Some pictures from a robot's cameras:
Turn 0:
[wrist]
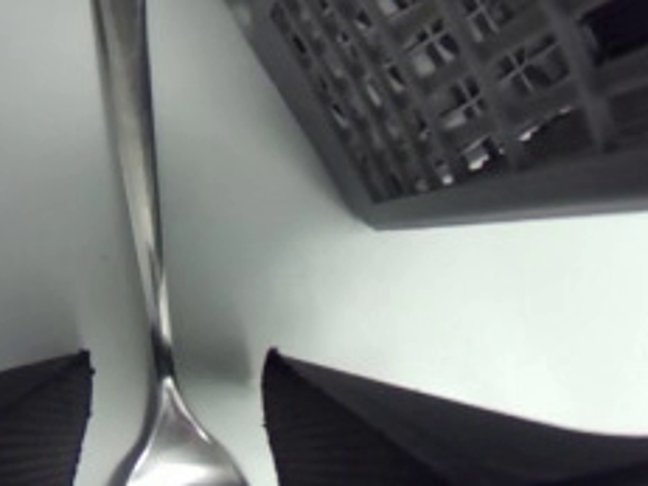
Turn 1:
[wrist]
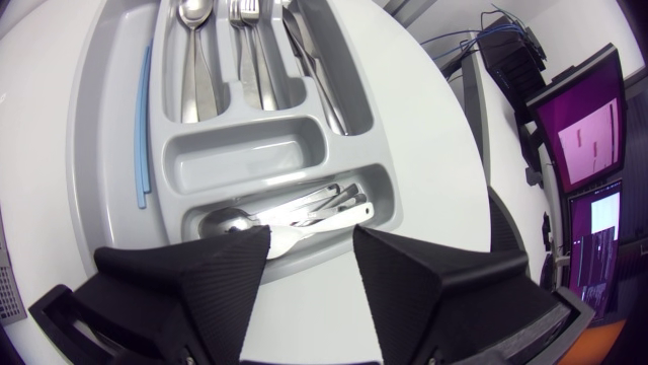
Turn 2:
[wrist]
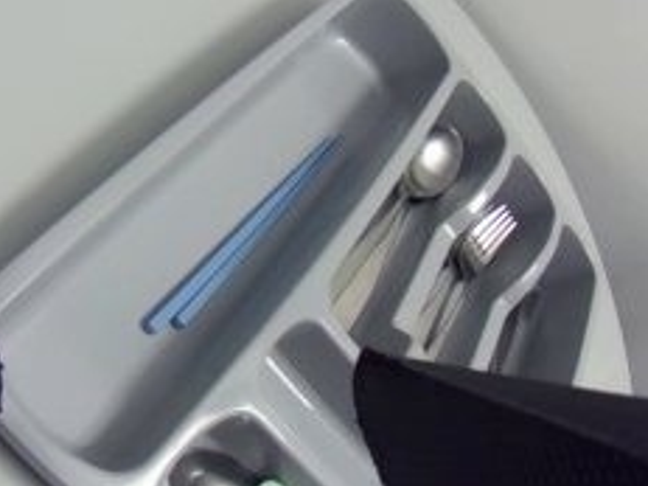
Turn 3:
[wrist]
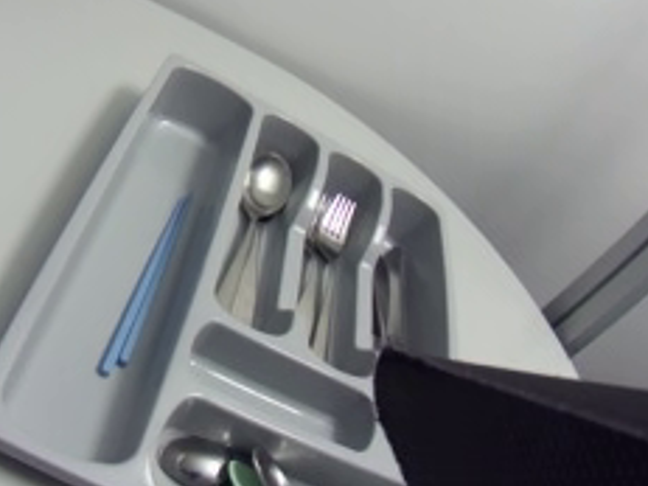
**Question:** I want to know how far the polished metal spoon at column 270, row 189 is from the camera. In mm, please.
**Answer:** 524 mm

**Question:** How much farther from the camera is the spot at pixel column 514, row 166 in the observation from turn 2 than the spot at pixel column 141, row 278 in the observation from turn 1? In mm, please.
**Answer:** 400 mm

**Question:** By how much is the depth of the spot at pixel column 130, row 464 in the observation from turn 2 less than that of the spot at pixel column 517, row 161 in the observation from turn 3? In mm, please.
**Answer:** 646 mm

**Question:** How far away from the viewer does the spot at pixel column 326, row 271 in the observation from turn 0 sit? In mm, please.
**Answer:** 127 mm

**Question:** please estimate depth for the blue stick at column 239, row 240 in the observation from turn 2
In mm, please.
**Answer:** 306 mm

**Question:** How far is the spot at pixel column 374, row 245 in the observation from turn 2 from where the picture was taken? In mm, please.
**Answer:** 368 mm

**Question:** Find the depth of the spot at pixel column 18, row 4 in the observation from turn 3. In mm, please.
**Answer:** 534 mm

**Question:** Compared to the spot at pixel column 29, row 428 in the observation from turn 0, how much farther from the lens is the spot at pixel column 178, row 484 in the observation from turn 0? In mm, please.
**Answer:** 41 mm

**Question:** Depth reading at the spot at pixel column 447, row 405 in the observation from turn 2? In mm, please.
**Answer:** 90 mm

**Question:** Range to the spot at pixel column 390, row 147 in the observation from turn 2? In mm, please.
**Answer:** 350 mm

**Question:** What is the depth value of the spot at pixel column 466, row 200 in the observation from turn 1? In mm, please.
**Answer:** 372 mm

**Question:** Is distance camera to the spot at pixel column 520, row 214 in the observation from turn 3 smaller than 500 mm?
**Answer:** No

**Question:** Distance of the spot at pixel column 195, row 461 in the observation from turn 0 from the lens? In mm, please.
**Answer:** 118 mm

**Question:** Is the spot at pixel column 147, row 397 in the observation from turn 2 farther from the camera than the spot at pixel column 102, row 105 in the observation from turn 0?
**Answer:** Yes

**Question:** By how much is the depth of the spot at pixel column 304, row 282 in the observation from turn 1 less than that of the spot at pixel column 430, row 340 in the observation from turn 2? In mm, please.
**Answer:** 131 mm

